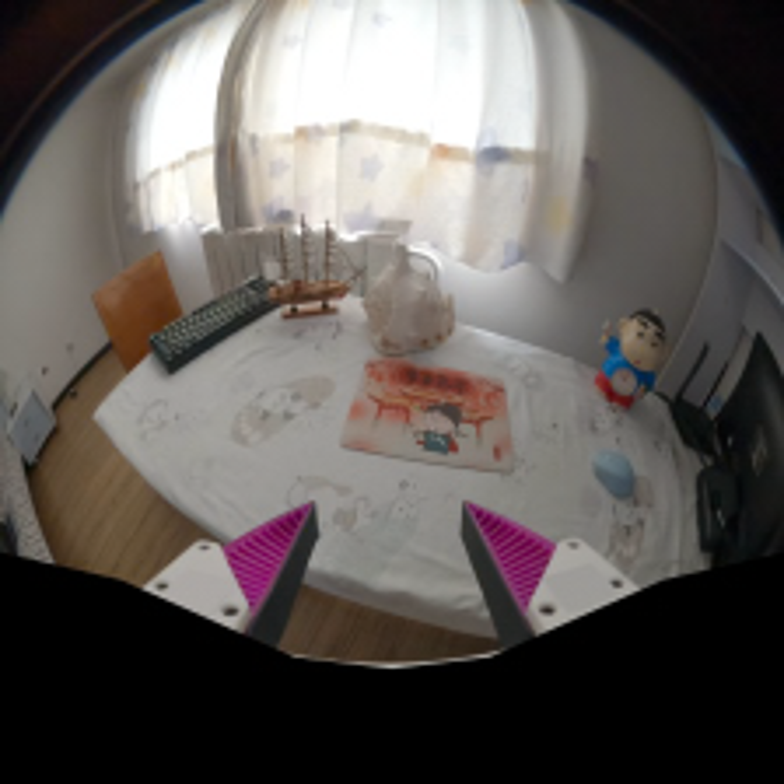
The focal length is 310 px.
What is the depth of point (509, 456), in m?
0.442
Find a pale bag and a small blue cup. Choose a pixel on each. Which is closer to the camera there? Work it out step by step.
Pale bag: pixel (411, 302), depth ≈ 53.0 cm
Small blue cup: pixel (617, 467), depth ≈ 39.0 cm
Compare the depths: 39.0 < 53.0
Answer: small blue cup
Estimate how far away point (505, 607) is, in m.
0.073
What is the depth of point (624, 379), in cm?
49.5
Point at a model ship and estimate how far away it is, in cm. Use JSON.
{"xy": [309, 292], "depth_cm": 61.1}
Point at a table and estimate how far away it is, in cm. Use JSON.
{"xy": [246, 439], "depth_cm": 42.2}
